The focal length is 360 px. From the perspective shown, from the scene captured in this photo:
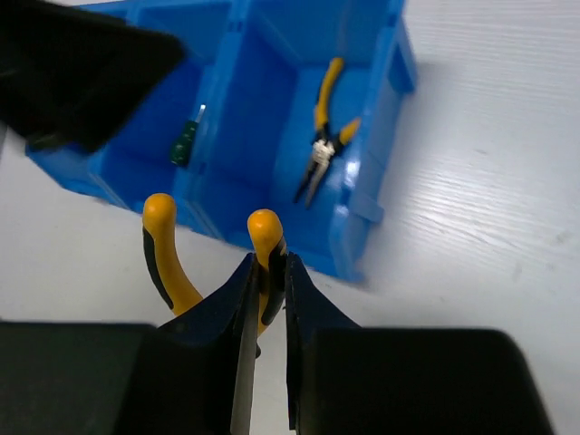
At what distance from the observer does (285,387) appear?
384 millimetres

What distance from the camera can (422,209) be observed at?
1.112ft

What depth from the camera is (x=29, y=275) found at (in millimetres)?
631

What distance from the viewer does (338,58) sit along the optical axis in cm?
37.8

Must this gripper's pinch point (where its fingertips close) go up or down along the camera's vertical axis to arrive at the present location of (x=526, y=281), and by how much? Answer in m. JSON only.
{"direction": "down", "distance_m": 0.032}

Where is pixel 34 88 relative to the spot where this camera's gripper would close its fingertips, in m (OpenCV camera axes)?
(-0.105, -0.075, 0.004)

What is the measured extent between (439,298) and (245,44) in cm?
29.6

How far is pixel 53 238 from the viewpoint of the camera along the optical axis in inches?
23.89

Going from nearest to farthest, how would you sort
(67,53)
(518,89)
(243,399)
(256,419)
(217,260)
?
(243,399)
(67,53)
(518,89)
(256,419)
(217,260)

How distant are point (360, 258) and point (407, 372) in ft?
1.094

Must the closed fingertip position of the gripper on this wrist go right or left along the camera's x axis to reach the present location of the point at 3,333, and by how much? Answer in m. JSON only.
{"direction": "left", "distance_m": 0.021}

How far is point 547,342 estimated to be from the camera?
0.932ft

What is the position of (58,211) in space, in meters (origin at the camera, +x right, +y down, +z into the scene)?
(-0.402, -0.020, 0.609)

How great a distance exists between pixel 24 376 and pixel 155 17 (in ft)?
1.504

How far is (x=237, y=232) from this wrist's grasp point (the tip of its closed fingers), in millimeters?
232

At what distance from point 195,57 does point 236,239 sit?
266 millimetres

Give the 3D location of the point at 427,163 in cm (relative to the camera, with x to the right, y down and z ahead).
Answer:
(13.2, -5.7, 34.1)

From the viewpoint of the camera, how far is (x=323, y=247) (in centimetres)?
37.7

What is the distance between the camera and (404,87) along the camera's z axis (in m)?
0.345

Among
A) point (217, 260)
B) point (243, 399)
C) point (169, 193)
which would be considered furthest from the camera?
point (169, 193)

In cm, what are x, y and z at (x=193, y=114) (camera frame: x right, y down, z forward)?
(-13.3, -14.9, 48.7)

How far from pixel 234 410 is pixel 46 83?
16.3 centimetres

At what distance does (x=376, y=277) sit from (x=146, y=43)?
0.905 feet

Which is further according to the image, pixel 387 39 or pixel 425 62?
pixel 425 62

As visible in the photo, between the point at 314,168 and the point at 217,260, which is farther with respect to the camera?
the point at 217,260

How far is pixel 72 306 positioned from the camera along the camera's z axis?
22.27 inches
